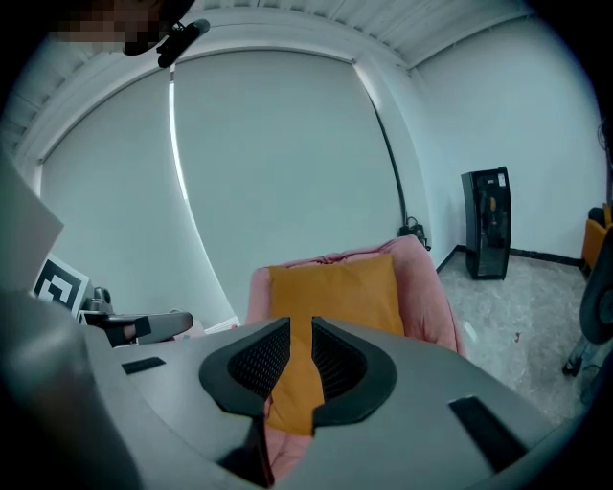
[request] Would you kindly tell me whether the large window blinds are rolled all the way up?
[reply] No, they're lowered.
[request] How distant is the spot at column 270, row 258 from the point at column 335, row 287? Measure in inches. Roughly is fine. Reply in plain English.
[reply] 22 inches
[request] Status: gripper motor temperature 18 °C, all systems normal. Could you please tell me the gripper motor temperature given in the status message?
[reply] The gripper motor temperature is 18 °C.
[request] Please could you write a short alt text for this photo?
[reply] A robot gripper points towards a pink seat with a mustard-yellow cushion in a pale room with large window blinds.
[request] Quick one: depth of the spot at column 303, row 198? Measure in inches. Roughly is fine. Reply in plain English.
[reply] The camera is 34 inches from the spot at column 303, row 198.
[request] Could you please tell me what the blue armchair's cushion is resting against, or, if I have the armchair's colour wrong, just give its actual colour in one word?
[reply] Pink
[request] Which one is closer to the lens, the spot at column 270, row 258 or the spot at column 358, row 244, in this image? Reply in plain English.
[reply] It's the spot at column 270, row 258.
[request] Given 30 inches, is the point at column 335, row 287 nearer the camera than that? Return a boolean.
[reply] True
